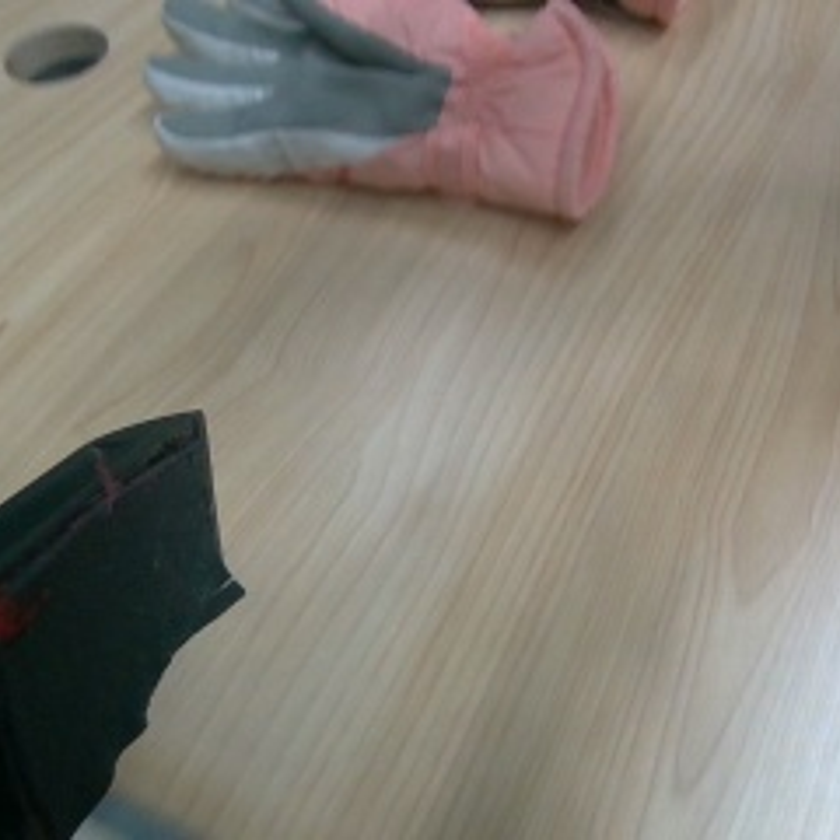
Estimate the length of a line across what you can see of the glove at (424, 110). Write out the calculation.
True size: about 18.8 cm
Edge pixels: (169, 110), (614, 110)
Size in pixels = 614 - 169 = 445 px
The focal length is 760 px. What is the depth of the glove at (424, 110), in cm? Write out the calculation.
Depth = focal length * true size / size in pixels = 760 * 18.8 / 445 = 32.1 cm
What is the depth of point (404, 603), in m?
0.229
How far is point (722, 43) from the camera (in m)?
0.379
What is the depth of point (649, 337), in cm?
28.2
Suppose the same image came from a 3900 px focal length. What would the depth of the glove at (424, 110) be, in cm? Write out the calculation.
Depth = focal length * true size / size in pixels = 3900 * 18.8 / 445 = 164.8 cm
